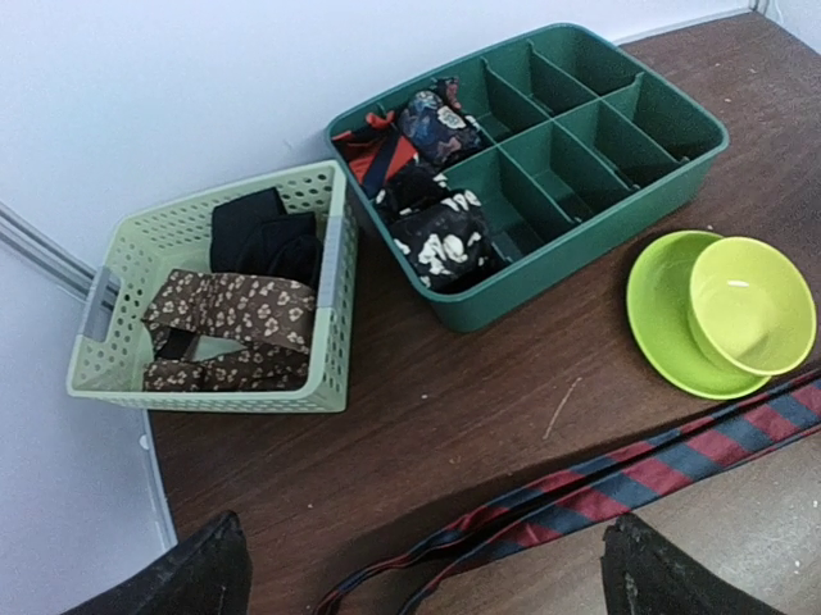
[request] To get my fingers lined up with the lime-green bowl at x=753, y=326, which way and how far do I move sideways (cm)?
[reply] Right by 27.1 cm
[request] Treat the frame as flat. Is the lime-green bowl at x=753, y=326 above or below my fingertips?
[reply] Above
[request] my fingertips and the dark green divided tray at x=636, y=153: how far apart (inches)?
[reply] 14.8 in
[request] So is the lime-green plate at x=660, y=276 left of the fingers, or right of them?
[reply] Right
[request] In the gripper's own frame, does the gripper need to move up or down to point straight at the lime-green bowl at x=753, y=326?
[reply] Down
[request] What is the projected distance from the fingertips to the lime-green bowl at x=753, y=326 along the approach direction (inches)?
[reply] 7.8 in
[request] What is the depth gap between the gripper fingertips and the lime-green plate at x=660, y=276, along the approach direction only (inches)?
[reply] 9.9 in
